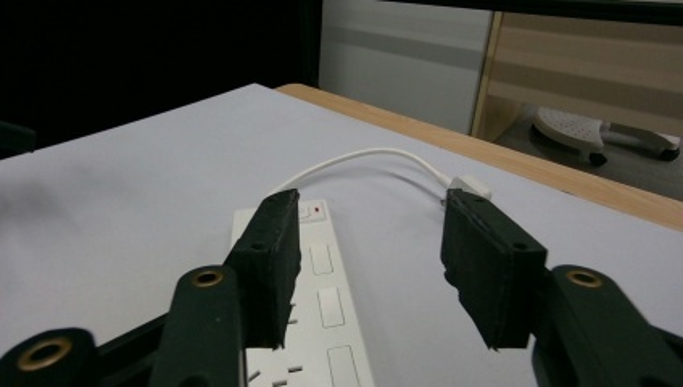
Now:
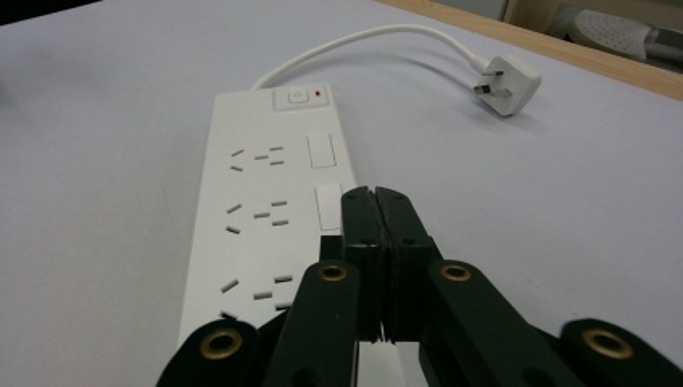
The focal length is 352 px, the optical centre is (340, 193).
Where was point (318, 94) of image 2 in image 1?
[317, 210]
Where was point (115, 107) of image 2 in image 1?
[147, 219]
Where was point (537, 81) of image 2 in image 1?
[488, 196]
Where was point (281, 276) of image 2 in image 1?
[293, 367]
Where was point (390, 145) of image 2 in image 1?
[376, 250]
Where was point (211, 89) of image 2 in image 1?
[228, 202]
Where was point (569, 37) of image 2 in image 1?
[534, 130]
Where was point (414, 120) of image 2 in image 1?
[395, 226]
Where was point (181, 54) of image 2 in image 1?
[201, 170]
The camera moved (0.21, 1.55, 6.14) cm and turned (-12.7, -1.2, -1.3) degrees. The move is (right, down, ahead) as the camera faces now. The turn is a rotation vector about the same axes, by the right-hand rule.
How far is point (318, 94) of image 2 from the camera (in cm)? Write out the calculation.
In image 1: (317, 210)
Lens distortion: small
Without the rotation = (317, 210) rotated by (12.7, 1.2, 1.3) degrees = (325, 131)
Shift in y = 131 - 94 = 37 px
Pixels from centre = 131 - 193 = -62 px
Depth = (focal length × move down - pixels from centre × move ahead) / shift = (352 × 1.55 - (-62) × 6.14) / 37 = (545.6 - (-380.68)) / 37 = 926.28 / 37 = 25.0 cm
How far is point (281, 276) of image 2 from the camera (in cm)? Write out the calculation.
In image 1: (293, 367)
Lens distortion: small
Without the rotation = (293, 367) rotated by (12.7, 1.2, 1.3) degrees = (301, 277)
Shift in x = 301 - 281 = 20 px
Pixels from centre = 301 - 340 = -39 px
Depth = (focal length × move right - pixels from centre × move ahead) / shift = (352 × 0.21 - (-39) × 6.14) / 20 = (73.92 - (-239.46)) / 20 = 313.38 / 20 = 15.7 cm
